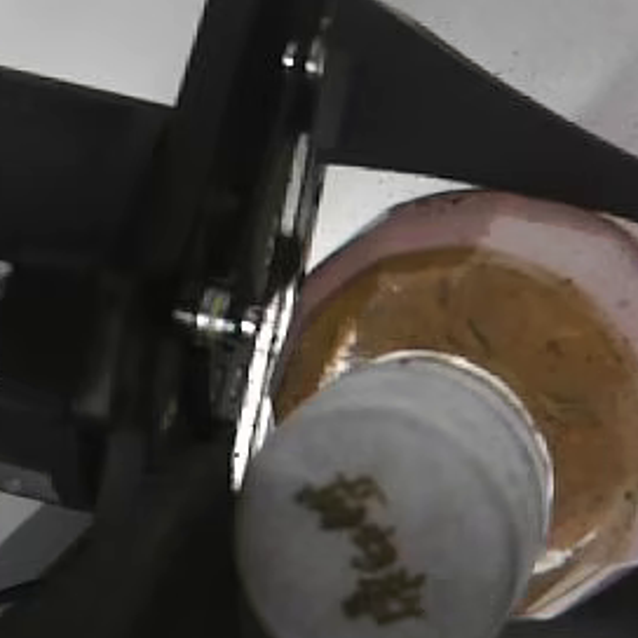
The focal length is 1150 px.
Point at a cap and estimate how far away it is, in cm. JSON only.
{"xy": [390, 517], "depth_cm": 11.2}
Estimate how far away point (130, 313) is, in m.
0.15
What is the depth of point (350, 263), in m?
0.16
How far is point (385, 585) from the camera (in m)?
0.11
